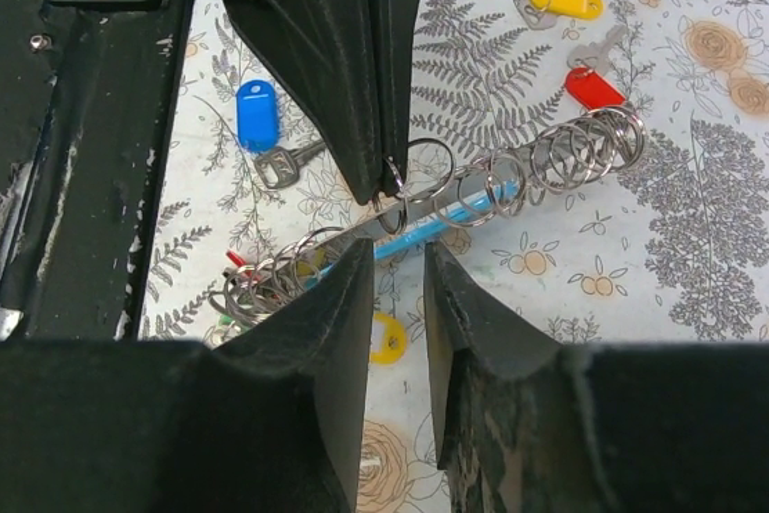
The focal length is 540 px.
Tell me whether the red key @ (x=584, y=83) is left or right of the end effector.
right
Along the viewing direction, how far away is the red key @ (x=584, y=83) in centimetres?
32.3
